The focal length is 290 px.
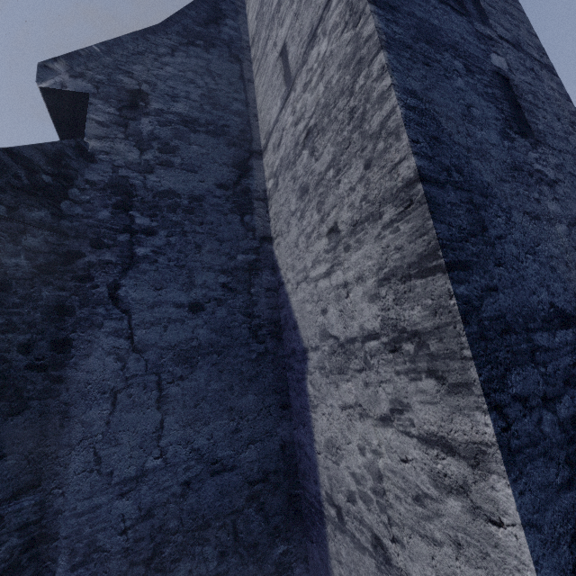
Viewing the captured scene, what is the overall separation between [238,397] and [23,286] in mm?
2408

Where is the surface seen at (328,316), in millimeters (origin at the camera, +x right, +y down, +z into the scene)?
(391, 277, 2811)

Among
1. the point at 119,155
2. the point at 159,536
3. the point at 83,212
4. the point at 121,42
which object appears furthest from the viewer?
the point at 121,42

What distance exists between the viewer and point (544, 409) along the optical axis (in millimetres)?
1614

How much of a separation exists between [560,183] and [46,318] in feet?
16.8

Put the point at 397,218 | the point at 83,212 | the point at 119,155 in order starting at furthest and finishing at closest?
1. the point at 119,155
2. the point at 83,212
3. the point at 397,218

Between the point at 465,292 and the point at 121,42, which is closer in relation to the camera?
the point at 465,292

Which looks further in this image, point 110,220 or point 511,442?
point 110,220

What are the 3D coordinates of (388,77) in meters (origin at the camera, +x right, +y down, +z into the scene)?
(0.73, -1.53, 2.10)

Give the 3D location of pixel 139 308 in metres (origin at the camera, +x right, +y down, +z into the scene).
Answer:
(-1.68, 0.23, 3.28)

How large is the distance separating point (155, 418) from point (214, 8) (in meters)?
7.00

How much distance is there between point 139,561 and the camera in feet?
8.57

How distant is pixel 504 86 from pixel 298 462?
4610 mm

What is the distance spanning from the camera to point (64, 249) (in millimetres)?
3129

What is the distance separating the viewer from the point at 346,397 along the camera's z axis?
8.25 feet

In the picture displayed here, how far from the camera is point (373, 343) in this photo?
7.25 feet

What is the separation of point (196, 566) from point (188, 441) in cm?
109

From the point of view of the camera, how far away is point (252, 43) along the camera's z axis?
5281mm

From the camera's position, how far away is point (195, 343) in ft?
11.1

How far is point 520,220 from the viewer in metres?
2.19

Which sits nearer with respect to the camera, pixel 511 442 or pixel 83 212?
pixel 511 442

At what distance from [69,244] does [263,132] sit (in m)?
3.22

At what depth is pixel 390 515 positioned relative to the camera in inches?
80.0
